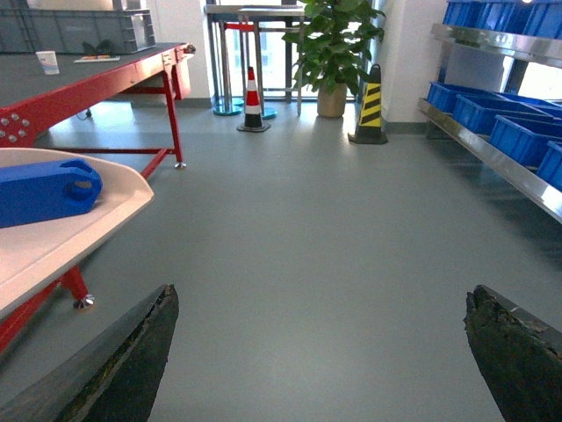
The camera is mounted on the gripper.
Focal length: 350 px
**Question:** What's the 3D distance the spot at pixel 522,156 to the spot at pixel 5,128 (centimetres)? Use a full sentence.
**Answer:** Going straight from the spot at pixel 522,156 to the spot at pixel 5,128 covers 204.8 cm.

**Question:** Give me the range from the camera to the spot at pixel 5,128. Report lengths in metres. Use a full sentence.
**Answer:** From the viewpoint of this photo, the spot at pixel 5,128 is 1.000 m away.

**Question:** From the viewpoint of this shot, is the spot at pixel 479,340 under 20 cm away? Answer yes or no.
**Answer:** Yes.

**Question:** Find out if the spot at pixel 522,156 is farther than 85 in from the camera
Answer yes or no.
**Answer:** No.

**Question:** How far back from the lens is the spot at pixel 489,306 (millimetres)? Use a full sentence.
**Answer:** Looking through the camera, the spot at pixel 489,306 is about 87 mm away.

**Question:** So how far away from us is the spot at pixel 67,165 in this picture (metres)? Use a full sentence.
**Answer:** The range from the camera to the spot at pixel 67,165 is 0.321 m.

